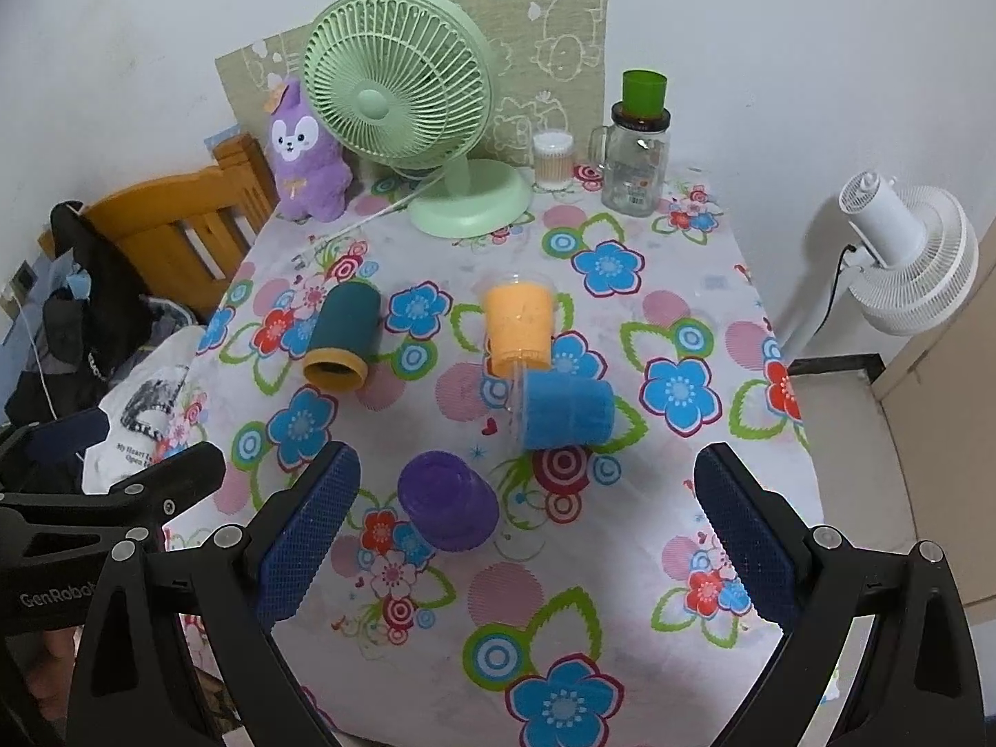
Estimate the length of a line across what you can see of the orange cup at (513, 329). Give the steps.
Actual size ≈ 6.2 cm
Edge pixels: (486, 333), (554, 325)
Size in the image = √((554 - 486)² + (333 - 325)²) = 68 px
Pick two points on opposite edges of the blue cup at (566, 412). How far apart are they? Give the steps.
Actual size ≈ 6.0 cm
Edge pixels: (564, 370), (569, 446)
Size in the image = √((569 - 564)² + (446 - 370)²) = 76 px
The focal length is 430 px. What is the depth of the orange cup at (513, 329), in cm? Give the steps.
Distance = focal length · actual size / size in the image = 430 · 6.2 / 68 = 39.2 cm
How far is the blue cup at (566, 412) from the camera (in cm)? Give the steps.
Distance = focal length · actual size / size in the image = 430 · 6.0 / 76 = 33.9 cm
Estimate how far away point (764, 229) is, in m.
0.72
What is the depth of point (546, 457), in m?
0.35
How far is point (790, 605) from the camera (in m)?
0.06
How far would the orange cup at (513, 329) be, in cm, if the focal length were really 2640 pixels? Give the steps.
Distance = focal length · actual size / size in the image = 2640 · 6.2 / 68 = 240.7 cm
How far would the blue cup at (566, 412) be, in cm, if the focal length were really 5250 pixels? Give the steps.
Distance = focal length · actual size / size in the image = 5250 · 6.0 / 76 = 414.5 cm
